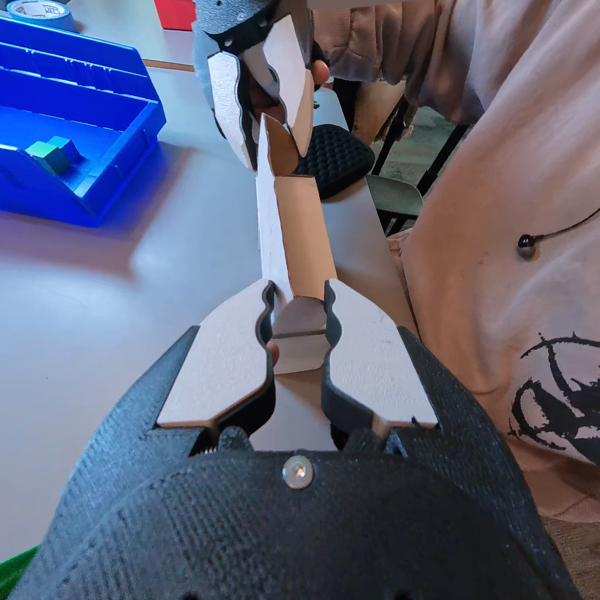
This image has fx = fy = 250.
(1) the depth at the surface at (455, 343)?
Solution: 10.9 in
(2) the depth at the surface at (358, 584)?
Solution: 1.5 in
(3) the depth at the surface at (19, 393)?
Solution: 8.2 in
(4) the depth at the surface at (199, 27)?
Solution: 8.0 in
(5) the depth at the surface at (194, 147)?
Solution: 15.3 in
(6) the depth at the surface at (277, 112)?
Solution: 9.9 in
